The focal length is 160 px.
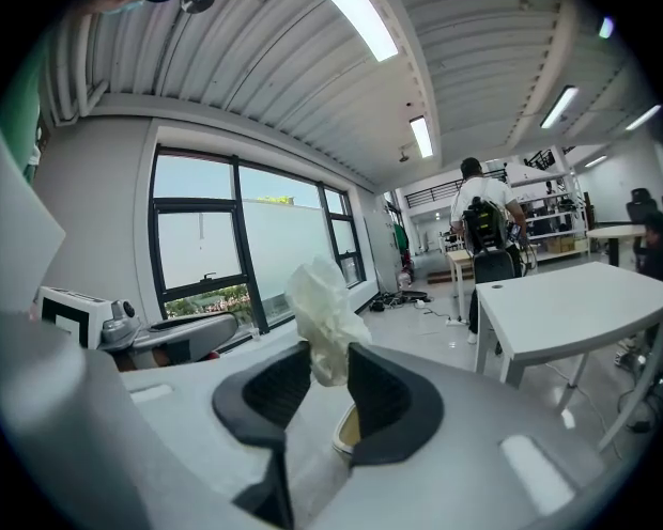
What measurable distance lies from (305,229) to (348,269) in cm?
134.3

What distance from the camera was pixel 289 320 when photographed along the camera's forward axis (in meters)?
1.98

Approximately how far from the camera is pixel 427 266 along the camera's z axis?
4.79 metres

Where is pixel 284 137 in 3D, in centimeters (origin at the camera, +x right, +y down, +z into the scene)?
(-63.3, -174.5, 181.4)

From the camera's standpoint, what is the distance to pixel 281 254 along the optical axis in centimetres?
211.1

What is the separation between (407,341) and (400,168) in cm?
388.6

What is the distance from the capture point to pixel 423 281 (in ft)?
12.23

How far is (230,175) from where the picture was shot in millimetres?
1619

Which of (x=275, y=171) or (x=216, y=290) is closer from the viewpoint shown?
(x=216, y=290)

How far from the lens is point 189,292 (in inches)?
46.82

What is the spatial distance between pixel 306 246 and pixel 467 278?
345.3 centimetres

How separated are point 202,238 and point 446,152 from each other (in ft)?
15.54

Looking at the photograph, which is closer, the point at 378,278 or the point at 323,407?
the point at 323,407

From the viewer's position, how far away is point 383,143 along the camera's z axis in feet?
7.99

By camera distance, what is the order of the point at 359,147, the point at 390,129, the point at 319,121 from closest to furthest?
the point at 319,121 < the point at 390,129 < the point at 359,147

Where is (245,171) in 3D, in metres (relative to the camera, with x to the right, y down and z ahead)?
(-1.133, -1.233, 1.799)

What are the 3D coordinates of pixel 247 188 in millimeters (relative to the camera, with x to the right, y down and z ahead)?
(-1075, -980, 1816)

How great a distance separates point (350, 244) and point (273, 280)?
6.696 feet

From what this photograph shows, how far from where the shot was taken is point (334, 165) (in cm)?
271.9

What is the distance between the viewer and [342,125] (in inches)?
73.54

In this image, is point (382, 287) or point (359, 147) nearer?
point (359, 147)

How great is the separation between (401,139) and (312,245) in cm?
250.3

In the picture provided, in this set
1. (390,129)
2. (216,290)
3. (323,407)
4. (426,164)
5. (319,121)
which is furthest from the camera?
(426,164)
